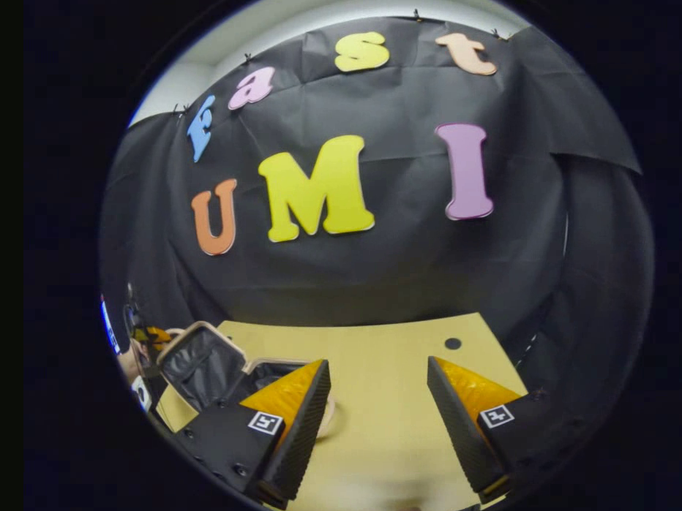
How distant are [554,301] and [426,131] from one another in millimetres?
876

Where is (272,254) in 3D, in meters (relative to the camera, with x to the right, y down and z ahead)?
(-0.231, -0.007, 0.791)

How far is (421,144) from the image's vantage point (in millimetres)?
600

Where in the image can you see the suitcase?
(200, 366)

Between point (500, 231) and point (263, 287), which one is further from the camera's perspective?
point (263, 287)

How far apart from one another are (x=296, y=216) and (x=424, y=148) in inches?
17.72

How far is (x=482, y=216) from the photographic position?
62.0cm

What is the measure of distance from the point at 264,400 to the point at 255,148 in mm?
824

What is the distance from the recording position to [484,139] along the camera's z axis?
54.6cm

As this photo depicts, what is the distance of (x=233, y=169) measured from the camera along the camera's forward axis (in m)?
0.730

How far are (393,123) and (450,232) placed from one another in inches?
16.16

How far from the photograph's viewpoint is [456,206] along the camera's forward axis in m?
0.624

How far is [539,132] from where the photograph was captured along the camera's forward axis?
0.498 m

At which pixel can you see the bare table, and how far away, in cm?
[382, 438], 34.7 cm

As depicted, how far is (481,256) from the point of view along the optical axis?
660mm

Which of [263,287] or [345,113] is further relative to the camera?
[263,287]

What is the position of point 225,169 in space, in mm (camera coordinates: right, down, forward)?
(-418, -353, 734)

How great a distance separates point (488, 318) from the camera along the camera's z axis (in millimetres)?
721
